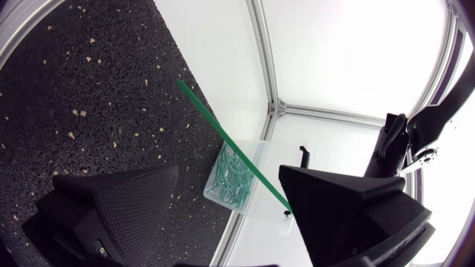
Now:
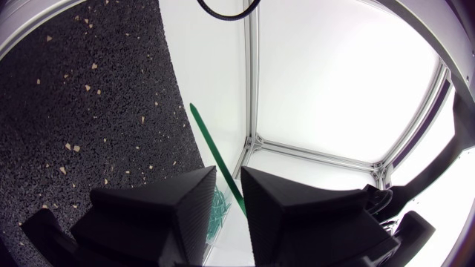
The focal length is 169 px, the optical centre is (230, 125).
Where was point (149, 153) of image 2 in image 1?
[158, 115]
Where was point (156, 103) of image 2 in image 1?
[158, 66]
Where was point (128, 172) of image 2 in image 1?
[137, 135]
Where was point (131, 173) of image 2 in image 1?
[141, 135]
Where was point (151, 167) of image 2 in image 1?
[161, 129]
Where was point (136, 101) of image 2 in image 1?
[136, 65]
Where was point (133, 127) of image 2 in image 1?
[137, 89]
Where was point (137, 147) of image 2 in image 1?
[144, 110]
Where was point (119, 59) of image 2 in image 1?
[115, 31]
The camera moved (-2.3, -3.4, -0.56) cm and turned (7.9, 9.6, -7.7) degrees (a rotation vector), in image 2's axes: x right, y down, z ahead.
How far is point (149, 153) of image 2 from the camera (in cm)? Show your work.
Match in image 1: (158, 115)
Lens distortion: too large to triangulate
Depth ≈ 18.4 cm
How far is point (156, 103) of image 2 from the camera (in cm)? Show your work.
Match in image 1: (158, 66)
Lens distortion: too large to triangulate
Depth ≈ 17.9 cm
